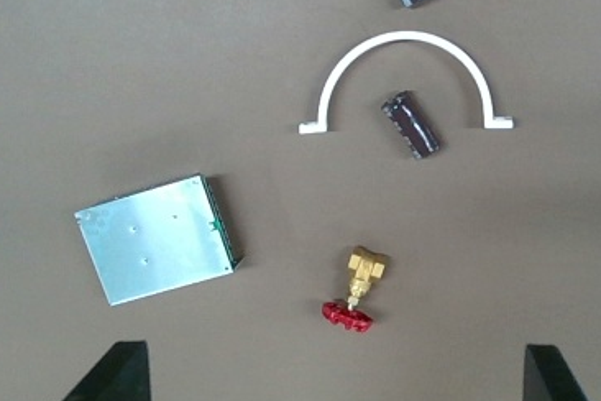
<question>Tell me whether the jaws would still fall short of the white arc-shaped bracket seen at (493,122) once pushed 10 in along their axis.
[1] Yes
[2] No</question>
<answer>[1]</answer>
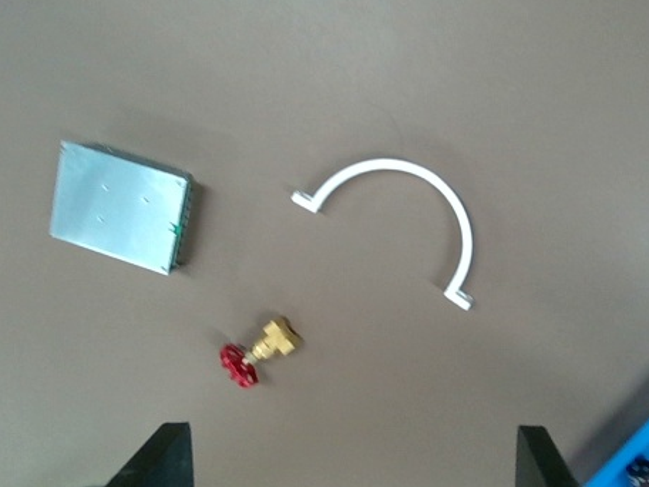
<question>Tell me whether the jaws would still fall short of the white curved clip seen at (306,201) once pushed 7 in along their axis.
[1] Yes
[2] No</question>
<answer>[1]</answer>
